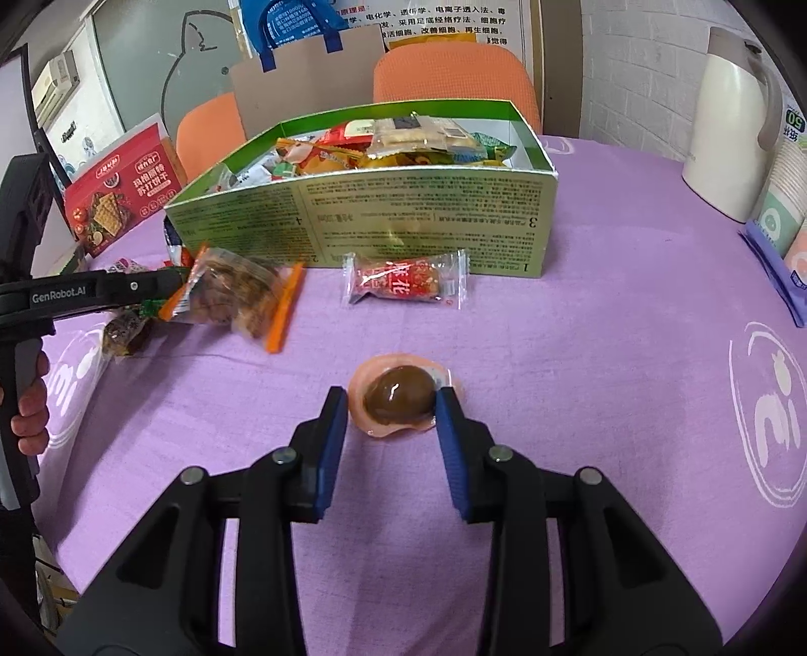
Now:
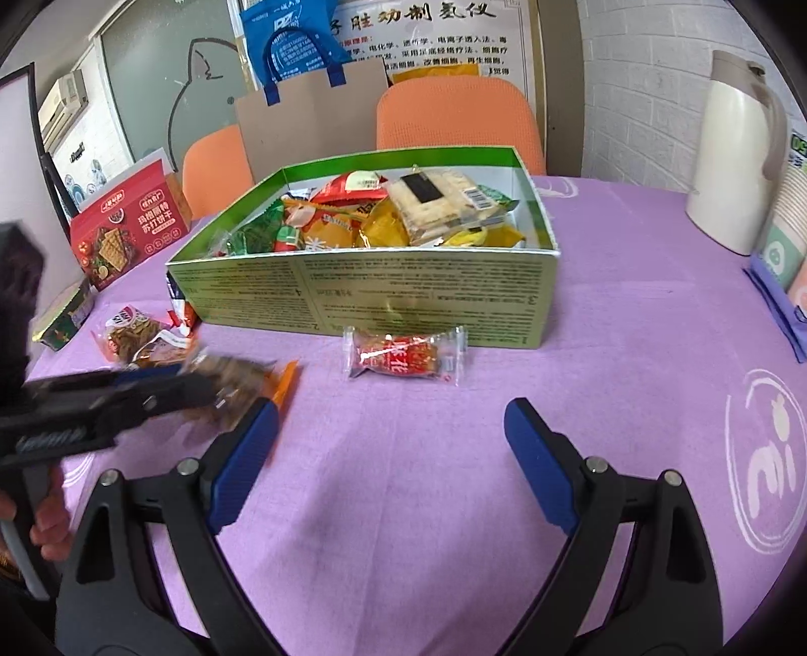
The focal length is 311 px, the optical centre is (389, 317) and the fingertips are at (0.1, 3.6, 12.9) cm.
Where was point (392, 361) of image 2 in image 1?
[394, 281]
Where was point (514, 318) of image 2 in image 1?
[515, 241]
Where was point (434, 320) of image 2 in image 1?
[435, 245]
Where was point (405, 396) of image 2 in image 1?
[407, 320]
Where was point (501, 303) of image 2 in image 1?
[502, 224]
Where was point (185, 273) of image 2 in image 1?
[183, 214]
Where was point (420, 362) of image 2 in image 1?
[423, 282]
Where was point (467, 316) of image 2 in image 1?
[468, 239]
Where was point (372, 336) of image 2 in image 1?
[373, 263]
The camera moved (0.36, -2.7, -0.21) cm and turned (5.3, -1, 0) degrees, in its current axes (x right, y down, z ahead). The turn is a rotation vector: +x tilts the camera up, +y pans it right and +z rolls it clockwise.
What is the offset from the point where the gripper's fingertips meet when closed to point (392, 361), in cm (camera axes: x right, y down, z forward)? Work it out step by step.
In image 1: (394, 281)
Lens distortion: small
With the camera's turn undone = (394, 281) rotated by (-5.3, 1, 0) degrees = (399, 310)
Shift in y = 310 − 361 = -51 px
Pixels from centre = 310 − 317 = -7 px
Depth = (focal length × move down − pixels from centre × move ahead) ÷ shift = (311 × (-2.7) − (-7) × (-0.21)) ÷ (-51) = (-839.7 − 1.47) ÷ (-51) = -841.17 ÷ (-51) = 16.5 cm
Right of the camera = (x − centre x) × depth ÷ focal length = (392 − 389) × 16.5 ÷ 311 = 0.2 cm
Down from the camera = (y − centre y) × depth ÷ focal length = (361 − 317) × 16.5 ÷ 311 = 2.3 cm
From the fingertips = (right, down, depth) − fingertips = (0.2, 2.3, 16.5) − (0.1, 3.6, 12.9) = (0.1, -1.3, 3.6) cm
Would closing now pinch that exact spot? no
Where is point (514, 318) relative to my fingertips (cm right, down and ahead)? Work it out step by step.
In image 1: (515, 241)
Lens distortion: too large to triangulate
Depth ≈ 15.9 cm
Right of the camera ≈ 6.8 cm
Down from the camera ≈ 0.0 cm
From the fingertips = (right, down, depth) − fingertips = (6.8, 0.0, 15.9) − (0.1, 3.6, 12.9) = (6.7, -3.6, 3.0) cm
Would closing now pinch that exact spot? no
